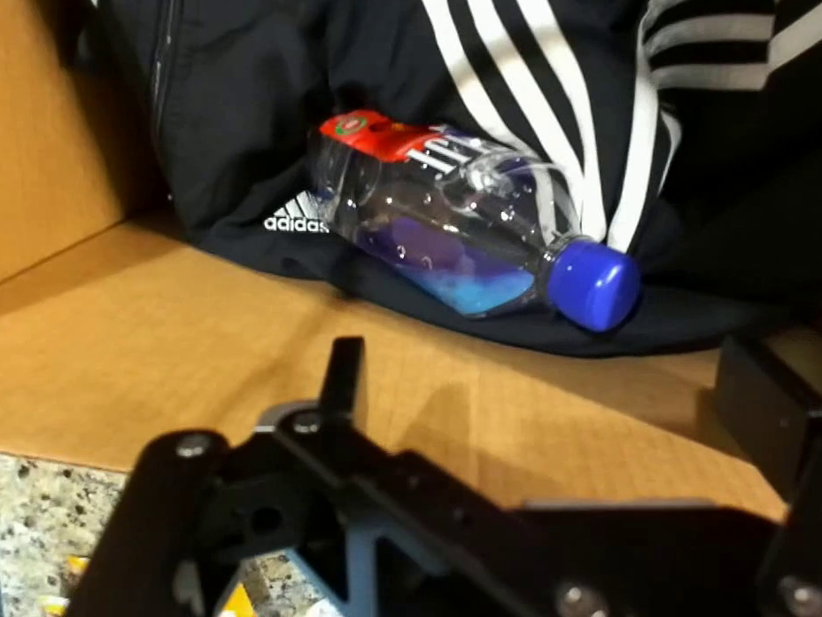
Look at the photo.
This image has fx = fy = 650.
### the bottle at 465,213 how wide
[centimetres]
7.0 cm.

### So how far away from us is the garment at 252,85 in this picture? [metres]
0.281 m.

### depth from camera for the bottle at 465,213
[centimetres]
25.1 cm.

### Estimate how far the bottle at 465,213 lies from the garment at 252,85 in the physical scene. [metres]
0.112 m.

